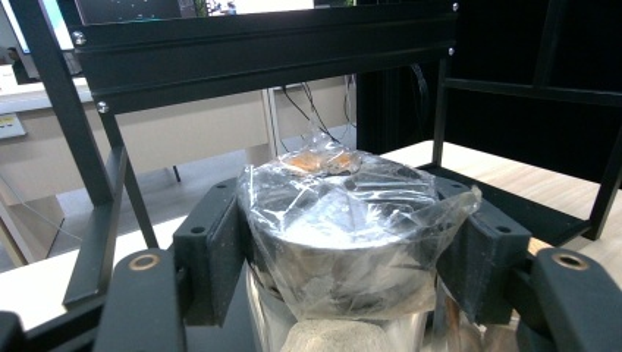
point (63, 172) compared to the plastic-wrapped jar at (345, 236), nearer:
the plastic-wrapped jar at (345, 236)
